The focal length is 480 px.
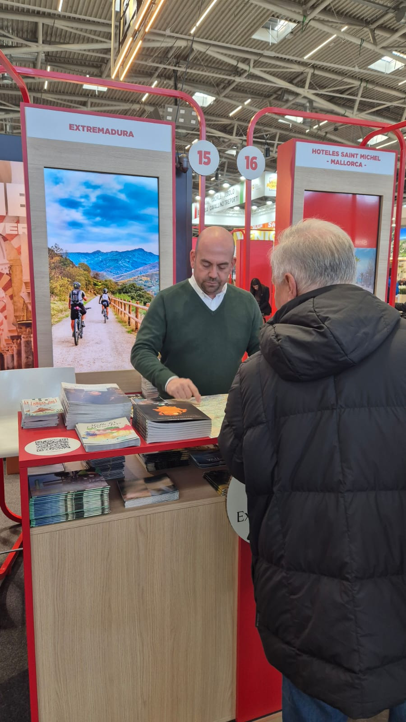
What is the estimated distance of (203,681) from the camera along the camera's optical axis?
1.79m

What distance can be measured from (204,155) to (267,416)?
9.28 ft

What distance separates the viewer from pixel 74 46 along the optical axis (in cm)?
704

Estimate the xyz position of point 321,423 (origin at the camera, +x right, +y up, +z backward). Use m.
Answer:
(0.26, -0.13, -1.03)

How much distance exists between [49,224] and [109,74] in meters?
6.48

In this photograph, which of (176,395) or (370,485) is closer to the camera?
(370,485)

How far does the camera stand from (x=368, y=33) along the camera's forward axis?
7148mm

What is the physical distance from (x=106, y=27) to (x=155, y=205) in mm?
4925

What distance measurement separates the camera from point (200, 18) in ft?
21.2

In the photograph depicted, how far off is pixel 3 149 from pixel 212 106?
7582 mm

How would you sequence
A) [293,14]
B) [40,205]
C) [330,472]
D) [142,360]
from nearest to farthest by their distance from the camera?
[330,472] < [142,360] < [40,205] < [293,14]

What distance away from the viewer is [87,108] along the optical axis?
10.1 m

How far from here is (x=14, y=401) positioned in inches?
115

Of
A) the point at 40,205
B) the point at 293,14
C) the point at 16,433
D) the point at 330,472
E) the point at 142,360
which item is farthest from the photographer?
the point at 293,14

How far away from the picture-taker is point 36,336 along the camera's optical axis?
3291mm

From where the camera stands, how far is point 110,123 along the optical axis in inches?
126

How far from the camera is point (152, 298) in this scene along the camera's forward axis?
365 centimetres

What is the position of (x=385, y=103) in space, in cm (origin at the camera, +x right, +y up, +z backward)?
(378, 534, -989)

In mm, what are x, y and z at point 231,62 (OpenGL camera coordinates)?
(463, 4904, -7852)

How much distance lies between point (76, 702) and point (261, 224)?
17.4m

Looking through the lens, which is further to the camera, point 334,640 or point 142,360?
point 142,360

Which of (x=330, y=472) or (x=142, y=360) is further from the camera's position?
(x=142, y=360)

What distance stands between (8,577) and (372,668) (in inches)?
97.1
